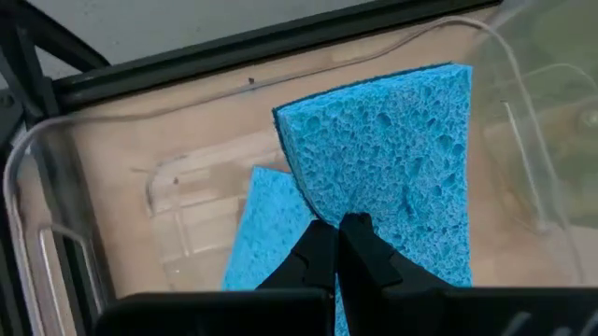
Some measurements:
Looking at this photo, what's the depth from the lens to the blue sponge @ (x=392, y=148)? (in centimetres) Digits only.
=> 10.1
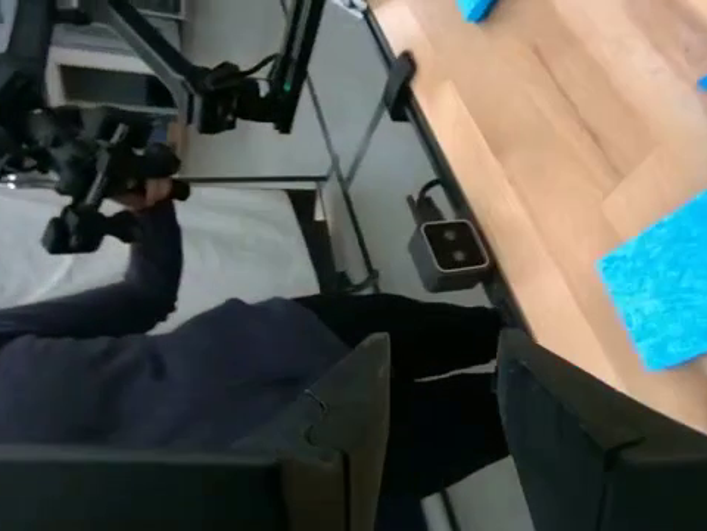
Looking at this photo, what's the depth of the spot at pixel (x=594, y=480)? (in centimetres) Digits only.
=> 5.9
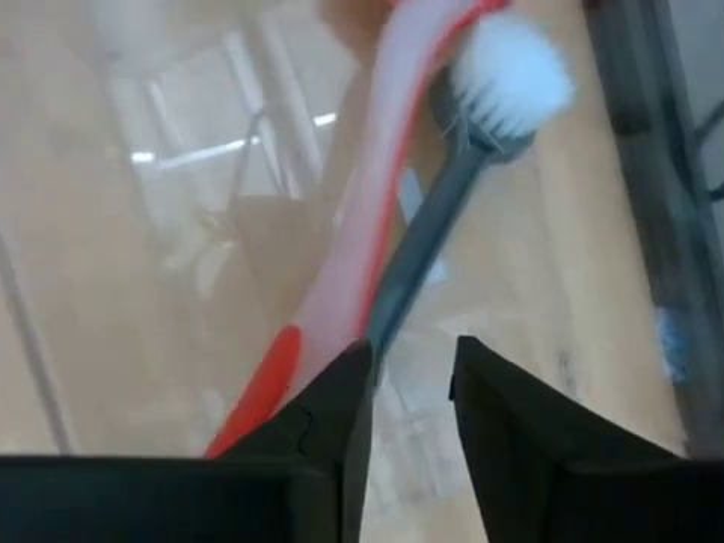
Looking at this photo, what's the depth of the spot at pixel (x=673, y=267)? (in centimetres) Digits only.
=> 20.3
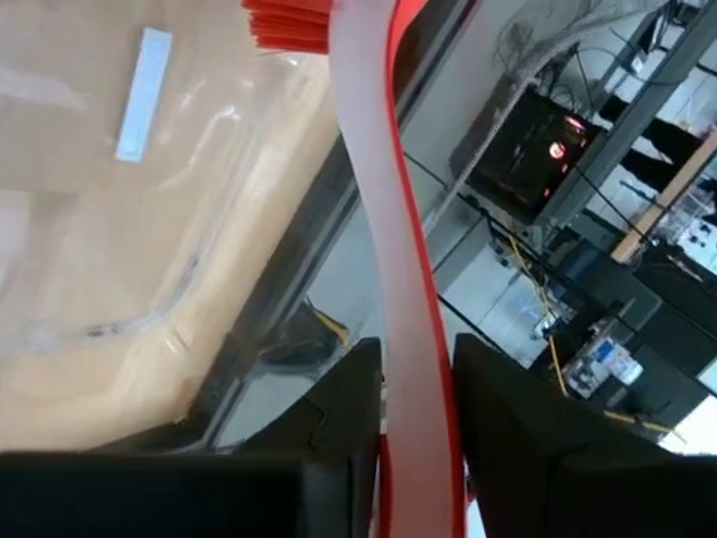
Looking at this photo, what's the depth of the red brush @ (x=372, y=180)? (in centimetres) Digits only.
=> 9.9
